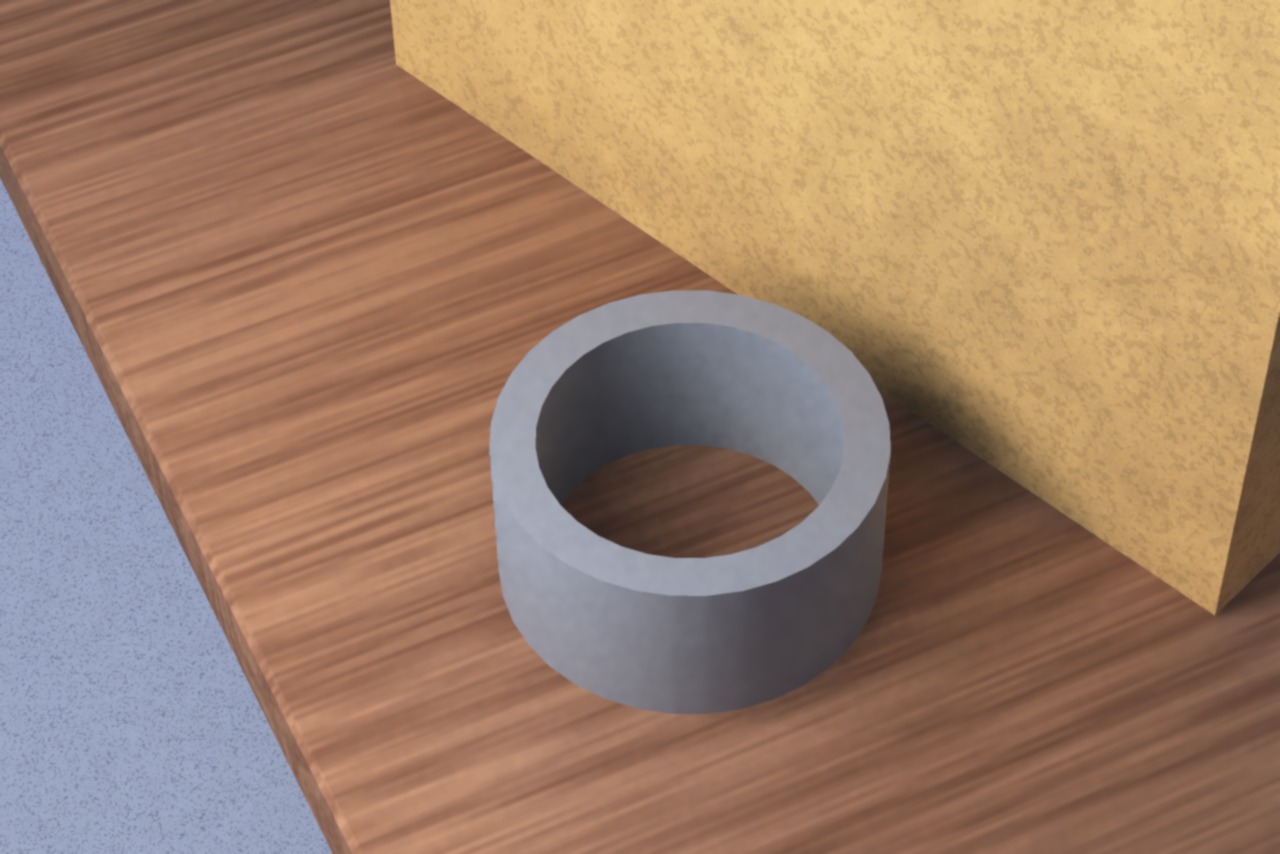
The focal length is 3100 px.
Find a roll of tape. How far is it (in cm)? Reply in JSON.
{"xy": [690, 397], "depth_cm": 80.8}
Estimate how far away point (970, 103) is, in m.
0.734
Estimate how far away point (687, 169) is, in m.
0.840
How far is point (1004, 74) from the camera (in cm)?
71.9
